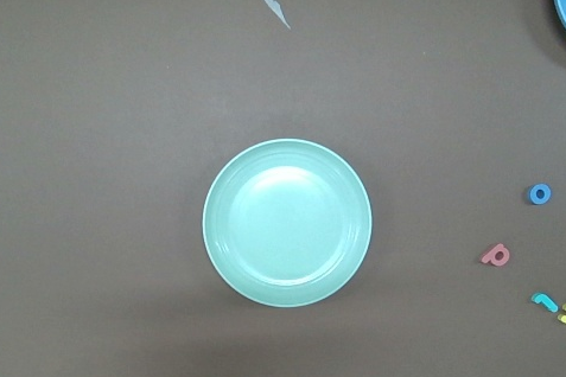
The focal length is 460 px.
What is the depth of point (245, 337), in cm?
57.9
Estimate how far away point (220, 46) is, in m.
0.54
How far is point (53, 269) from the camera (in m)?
0.57
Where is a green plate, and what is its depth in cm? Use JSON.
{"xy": [287, 221], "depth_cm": 55.5}
